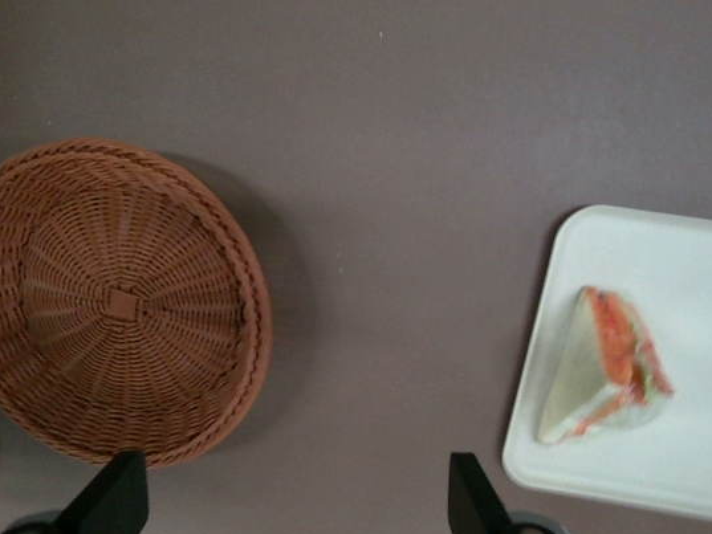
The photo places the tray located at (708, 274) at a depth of 43.9 cm.
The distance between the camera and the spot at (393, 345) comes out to 47.0 cm.
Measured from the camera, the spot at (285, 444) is 49.8 cm away.
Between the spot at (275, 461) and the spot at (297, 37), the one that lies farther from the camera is the spot at (275, 461).
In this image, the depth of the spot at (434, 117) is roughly 43.0 cm.
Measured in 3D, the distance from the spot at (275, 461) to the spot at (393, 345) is 17.2 cm.
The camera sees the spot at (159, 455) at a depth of 45.0 cm.
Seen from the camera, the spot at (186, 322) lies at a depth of 46.7 cm.
